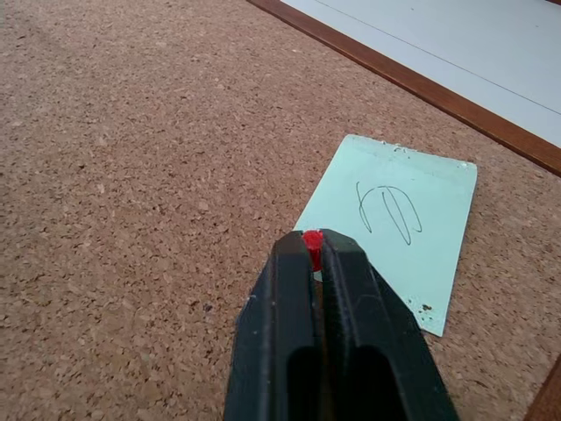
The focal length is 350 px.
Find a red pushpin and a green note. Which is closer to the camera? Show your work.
Red pushpin: at (312, 237), depth ≈ 9.7 cm
Green note: at (400, 199), depth ≈ 12.4 cm
Depths: 9.7 < 12.4
Answer: red pushpin
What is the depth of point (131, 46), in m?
0.184
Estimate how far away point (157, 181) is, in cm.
12.1
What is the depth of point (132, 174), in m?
0.122
